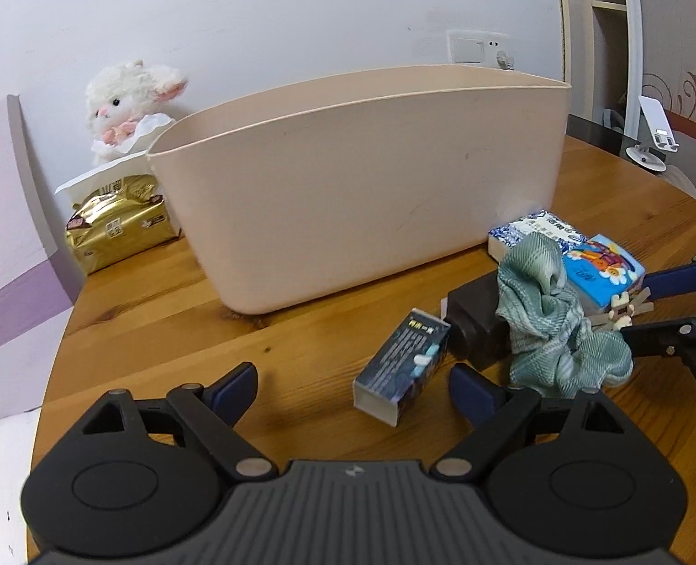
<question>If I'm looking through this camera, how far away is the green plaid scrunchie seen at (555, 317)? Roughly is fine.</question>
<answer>120 millimetres</answer>
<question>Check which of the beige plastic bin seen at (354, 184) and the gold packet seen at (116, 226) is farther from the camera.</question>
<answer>the gold packet</answer>
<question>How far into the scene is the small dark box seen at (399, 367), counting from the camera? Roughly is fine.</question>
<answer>143 millimetres</answer>
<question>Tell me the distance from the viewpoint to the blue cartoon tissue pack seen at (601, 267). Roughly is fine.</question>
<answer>171 millimetres</answer>
